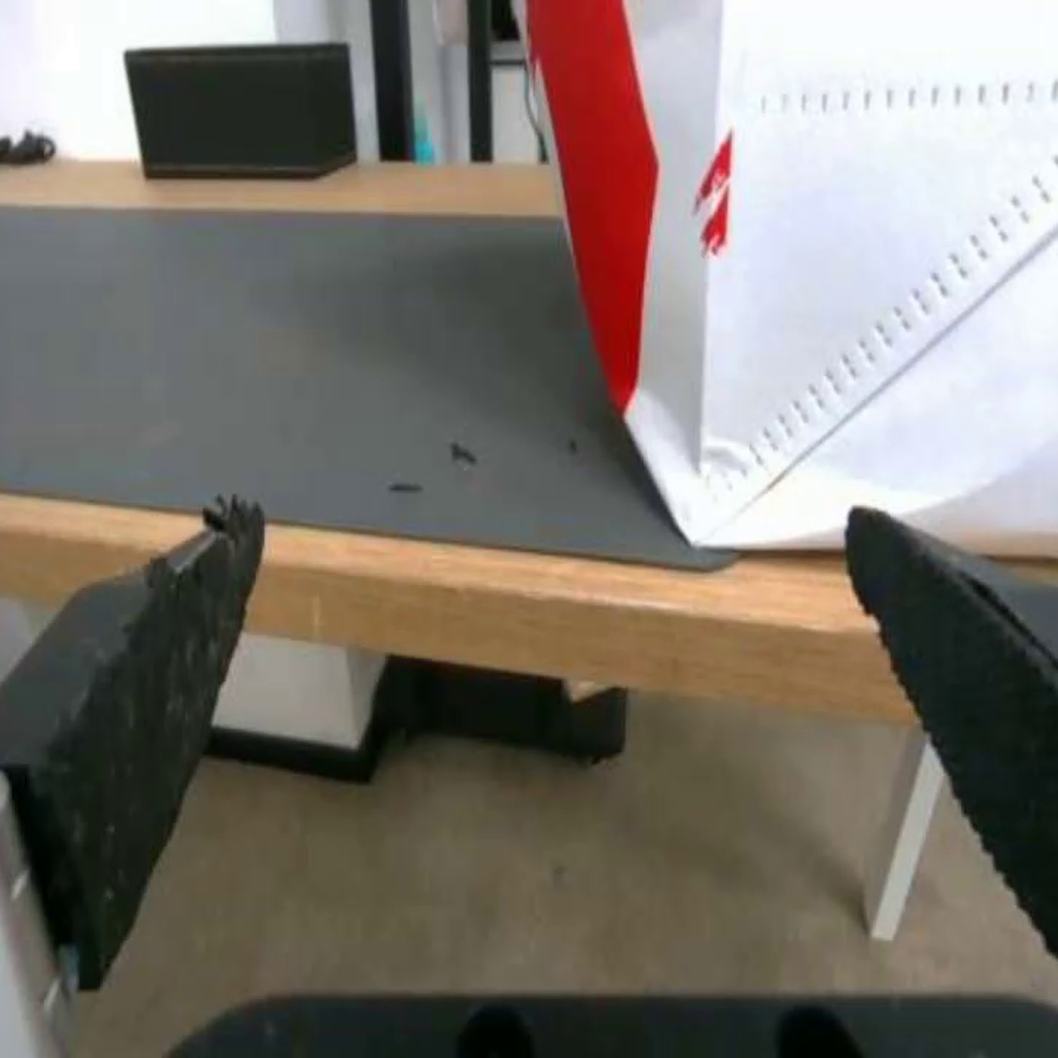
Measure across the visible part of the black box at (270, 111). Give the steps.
Real size: about 22.6 cm
Edges: (136, 115), (353, 109)
Size in pixels = sqrt((353 - 136)^2 + (115 - 109)^2) = 217 px
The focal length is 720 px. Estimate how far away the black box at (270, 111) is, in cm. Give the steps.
Distance from the camera = focal length * real size / size in pixels = 720 * 22.6 / 217 = 75.0 cm
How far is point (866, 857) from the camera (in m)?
1.06
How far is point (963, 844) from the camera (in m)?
1.08
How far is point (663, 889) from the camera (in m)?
1.03
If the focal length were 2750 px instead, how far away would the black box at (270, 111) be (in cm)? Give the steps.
Distance from the camera = focal length * real size / size in pixels = 2750 * 22.6 / 217 = 286.4 cm
